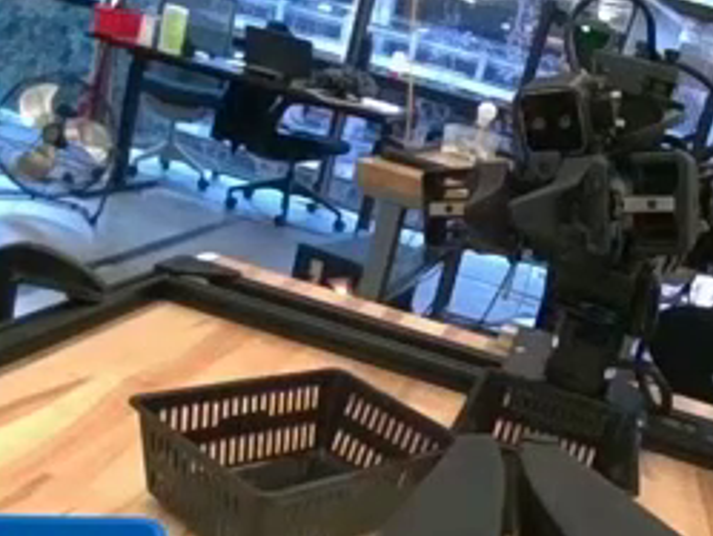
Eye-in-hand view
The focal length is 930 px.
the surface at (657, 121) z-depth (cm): 61.3
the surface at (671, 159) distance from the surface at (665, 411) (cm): 28.2
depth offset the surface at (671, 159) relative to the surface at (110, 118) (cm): -398.4
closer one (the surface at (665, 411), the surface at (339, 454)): surface at (339, 454)
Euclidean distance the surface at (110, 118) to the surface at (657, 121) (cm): 419.0
